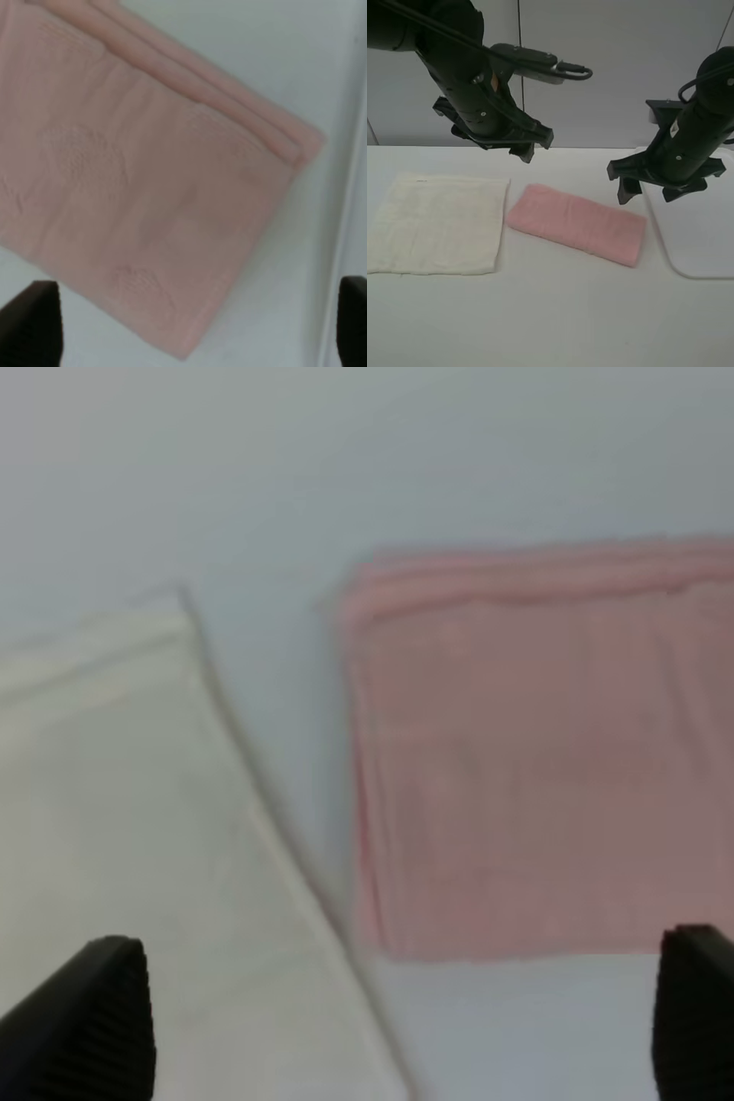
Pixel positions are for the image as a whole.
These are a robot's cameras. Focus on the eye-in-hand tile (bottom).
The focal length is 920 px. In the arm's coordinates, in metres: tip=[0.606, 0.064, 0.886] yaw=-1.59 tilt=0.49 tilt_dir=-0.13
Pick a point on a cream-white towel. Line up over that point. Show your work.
Cream-white towel: pixel (67, 827)
Spot straight below the gripper: (361, 885)
Error right in the picture: about -0.090 m
Error up in the picture: about 0.018 m
Picture right, in the arm's axes = (cos(yaw), sin(yaw)) = (cos(-1.59), sin(-1.59)) = (-0.019, -1.000)
Picture up, in the arm's axes = (-sin(yaw), cos(yaw)) = (1.000, -0.019)
Move = error right * picture right + error up * picture up = -0.090 * (-0.019, -1.000) + 0.018 * (1.000, -0.019) = (0.020, 0.090) m
Target = tip + move = (0.606, 0.064) + (0.020, 0.090) = (0.626, 0.154) m
Length of the move = sqrt(0.020^2 + 0.090^2) = 0.092 m
Lined up already (within 0.02 m)? 0.092 >= 0.02, so no
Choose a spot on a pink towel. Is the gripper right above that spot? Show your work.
Pink towel: pixel (602, 748)
Spot straight below the gripper: (361, 885)
Error right in the picture: about 0.074 m
Error up in the picture: about 0.040 m
Picture right, in the arm's axes = (cos(yaw), sin(yaw)) = (cos(-1.59), sin(-1.59)) = (-0.019, -1.000)
Picture up, in the arm's axes = (-sin(yaw), cos(yaw)) = (1.000, -0.019)
Move = error right * picture right + error up * picture up = 0.074 * (-0.019, -1.000) + 0.040 * (1.000, -0.019) = (0.039, -0.075) m
Target = tip + move = (0.606, 0.064) + (0.039, -0.075) = (0.645, -0.011) m
Length of the move = sqrt(0.039^2 + (-0.075)^2) = 0.085 m
Lined up (within 0.02 m)? 0.085 >= 0.02, so no
